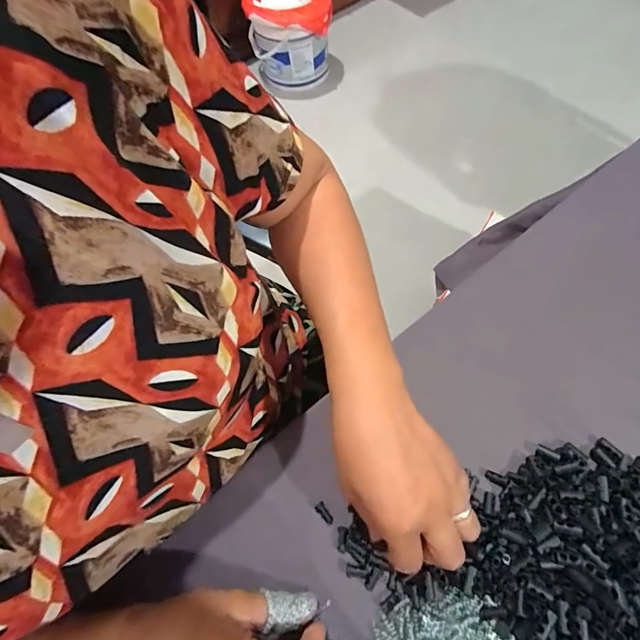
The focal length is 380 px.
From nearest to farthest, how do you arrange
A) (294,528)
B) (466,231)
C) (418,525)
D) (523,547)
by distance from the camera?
(418,525), (523,547), (294,528), (466,231)

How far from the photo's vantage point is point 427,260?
44.50 inches

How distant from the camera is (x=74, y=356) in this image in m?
0.200

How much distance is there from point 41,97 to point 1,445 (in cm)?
16.3

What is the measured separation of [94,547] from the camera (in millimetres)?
248

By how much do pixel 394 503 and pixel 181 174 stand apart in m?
0.228

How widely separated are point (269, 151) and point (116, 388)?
178 mm

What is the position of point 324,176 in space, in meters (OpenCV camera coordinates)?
(0.004, -0.123, 0.322)

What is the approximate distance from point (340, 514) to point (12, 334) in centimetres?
26.2

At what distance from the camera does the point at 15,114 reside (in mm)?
152

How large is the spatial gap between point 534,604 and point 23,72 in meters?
0.398

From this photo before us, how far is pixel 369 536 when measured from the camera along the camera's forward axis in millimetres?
300

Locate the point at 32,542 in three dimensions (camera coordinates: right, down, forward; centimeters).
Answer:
(-15.4, 11.9, 21.7)

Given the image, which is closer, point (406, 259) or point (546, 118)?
point (406, 259)

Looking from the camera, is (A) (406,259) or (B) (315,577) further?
(A) (406,259)

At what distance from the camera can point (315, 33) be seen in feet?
3.954

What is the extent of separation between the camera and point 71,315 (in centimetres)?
19.1

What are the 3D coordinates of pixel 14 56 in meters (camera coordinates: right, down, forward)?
(-0.109, -0.095, 0.140)

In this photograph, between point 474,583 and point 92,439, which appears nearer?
point 92,439

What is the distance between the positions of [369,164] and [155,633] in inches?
45.03

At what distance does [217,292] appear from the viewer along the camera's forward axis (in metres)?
0.230

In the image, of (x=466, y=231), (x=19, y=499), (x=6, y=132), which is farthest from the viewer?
(x=466, y=231)

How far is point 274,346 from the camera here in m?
0.380
